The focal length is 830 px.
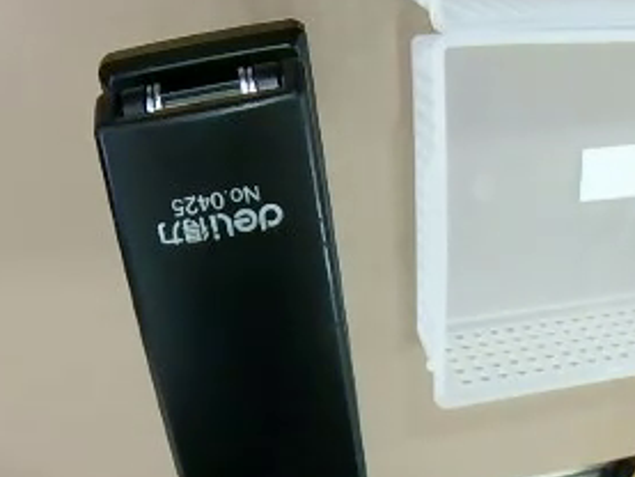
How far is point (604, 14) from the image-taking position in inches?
16.54

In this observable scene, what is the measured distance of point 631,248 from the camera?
0.54 metres

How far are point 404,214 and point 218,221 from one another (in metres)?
0.41

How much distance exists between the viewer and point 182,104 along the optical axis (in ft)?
0.34

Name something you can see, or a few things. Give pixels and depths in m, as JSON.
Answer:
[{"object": "single black stapler", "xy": [234, 397], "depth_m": 0.110}]

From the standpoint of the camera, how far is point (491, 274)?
0.53 meters

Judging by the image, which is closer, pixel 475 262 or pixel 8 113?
pixel 8 113

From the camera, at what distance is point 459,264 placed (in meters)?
0.52

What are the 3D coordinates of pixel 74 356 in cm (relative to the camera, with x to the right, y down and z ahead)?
(-15.0, 7.1, 49.7)

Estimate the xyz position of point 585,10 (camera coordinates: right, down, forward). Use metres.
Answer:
(0.146, -0.127, 0.429)

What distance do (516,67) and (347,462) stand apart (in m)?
0.41

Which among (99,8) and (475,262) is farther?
(475,262)

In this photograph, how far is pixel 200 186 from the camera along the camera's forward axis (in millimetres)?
102

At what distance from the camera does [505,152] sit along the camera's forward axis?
50.0cm

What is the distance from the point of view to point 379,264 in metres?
0.51

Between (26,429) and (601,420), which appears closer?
(26,429)

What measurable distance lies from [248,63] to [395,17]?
372 millimetres

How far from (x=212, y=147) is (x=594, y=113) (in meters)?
0.45
